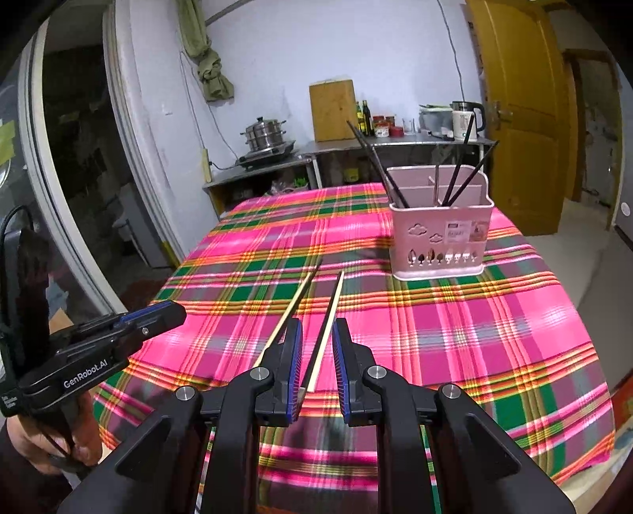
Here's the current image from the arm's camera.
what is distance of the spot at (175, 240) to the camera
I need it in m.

About 1.327 m

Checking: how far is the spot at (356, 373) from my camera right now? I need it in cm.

About 8.0 cm

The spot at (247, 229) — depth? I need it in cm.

About 59.6 cm

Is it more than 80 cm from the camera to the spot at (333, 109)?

Yep

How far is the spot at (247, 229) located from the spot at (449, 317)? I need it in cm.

About 49.9 cm

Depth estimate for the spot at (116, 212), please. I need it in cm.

About 224.4 cm

